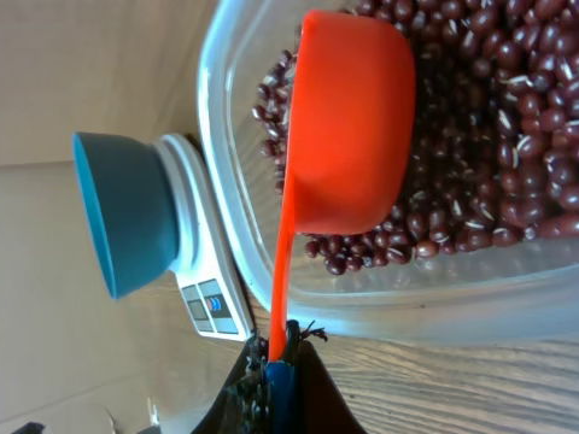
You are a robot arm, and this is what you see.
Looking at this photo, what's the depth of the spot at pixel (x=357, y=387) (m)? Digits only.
0.241

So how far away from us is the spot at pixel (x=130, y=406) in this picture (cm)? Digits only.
106.7

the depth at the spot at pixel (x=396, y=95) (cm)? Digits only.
10.4

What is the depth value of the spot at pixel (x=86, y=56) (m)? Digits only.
0.607

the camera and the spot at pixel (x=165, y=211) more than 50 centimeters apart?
No.

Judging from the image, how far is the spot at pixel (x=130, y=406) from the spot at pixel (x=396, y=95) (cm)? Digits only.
120.2

